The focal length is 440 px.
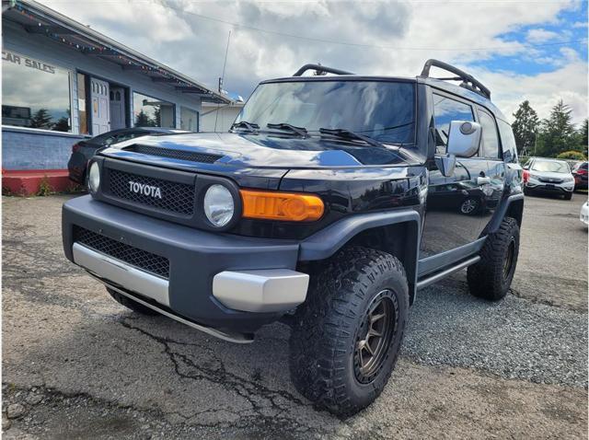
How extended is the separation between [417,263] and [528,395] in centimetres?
107

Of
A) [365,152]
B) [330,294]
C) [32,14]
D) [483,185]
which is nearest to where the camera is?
[330,294]

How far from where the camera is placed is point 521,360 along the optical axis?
10.5 feet

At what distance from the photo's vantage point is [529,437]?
91.3 inches

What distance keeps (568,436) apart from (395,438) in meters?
0.97

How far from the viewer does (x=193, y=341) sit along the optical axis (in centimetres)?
304

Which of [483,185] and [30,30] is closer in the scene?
[483,185]

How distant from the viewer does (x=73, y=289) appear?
3.85m

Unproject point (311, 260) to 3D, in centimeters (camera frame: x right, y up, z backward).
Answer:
(8, -18, -201)

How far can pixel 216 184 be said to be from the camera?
2039 millimetres

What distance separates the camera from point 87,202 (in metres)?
2.66

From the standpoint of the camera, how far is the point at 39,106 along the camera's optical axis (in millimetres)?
9633

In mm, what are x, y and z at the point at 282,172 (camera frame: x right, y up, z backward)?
(-53, 218, -2035)

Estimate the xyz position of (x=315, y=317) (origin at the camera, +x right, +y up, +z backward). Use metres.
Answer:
(0.10, -0.47, -2.15)

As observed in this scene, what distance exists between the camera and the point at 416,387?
271cm

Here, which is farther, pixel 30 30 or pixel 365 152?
pixel 30 30

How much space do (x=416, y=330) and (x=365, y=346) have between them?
50.0 inches

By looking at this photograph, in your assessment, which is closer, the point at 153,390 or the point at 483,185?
the point at 153,390

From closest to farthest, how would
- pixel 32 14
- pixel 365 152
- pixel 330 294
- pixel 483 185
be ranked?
pixel 330 294
pixel 365 152
pixel 483 185
pixel 32 14

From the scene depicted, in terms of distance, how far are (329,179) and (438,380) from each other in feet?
5.25

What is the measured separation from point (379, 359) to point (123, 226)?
1.57m

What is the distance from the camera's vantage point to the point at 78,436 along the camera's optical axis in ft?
6.72

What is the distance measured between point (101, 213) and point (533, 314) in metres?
3.84
